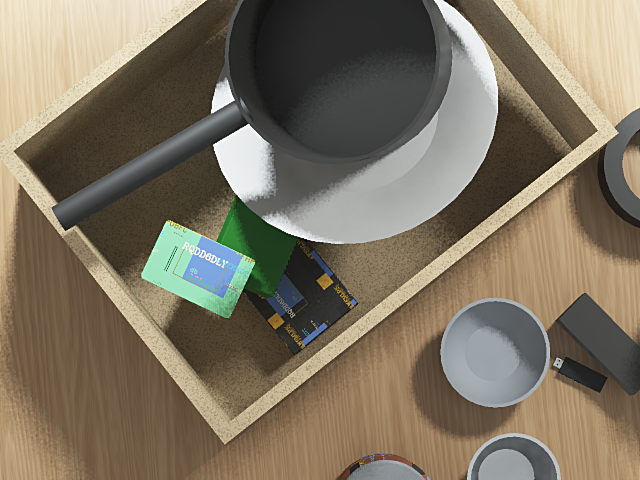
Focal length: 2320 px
Judging by the image, how wide do you think the card is?
A. 0.05 metres
B. 0.03 metres
C. 0.01 metres
D. 0.02 metres

A. 0.05 metres

I'd like to know the width of the bowl at (495, 352).
A. 0.15 metres
B. 0.09 metres
C. 0.04 metres
D. 0.06 metres

B. 0.09 metres

The card: how long?
A. 0.08 metres
B. 0.05 metres

A. 0.08 metres

From this vantage point, how far off is the plug?
A. 0.59 metres
B. 2.00 metres
C. 1.09 metres

B. 2.00 metres

Tell me how far it is between the pot at (308, 88) and the card at (198, 269).
A. 0.18 metres
B. 0.37 metres

A. 0.18 metres

